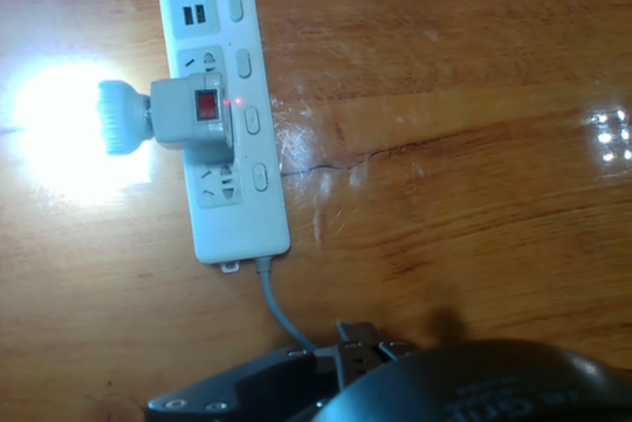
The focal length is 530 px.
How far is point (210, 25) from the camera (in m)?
0.39
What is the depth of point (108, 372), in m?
0.41
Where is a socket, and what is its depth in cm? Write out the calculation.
Location: (233, 176)
Edge pixels: (197, 187), (240, 184)
Size in the image = sqrt((240 - 197)^2 + (187 - 184)^2) = 43 px
Actual size: about 3.2 cm
Depth = focal length * actual size / size in the image = 530 * 3.2 / 43 = 39.4 cm
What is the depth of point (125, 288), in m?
0.42
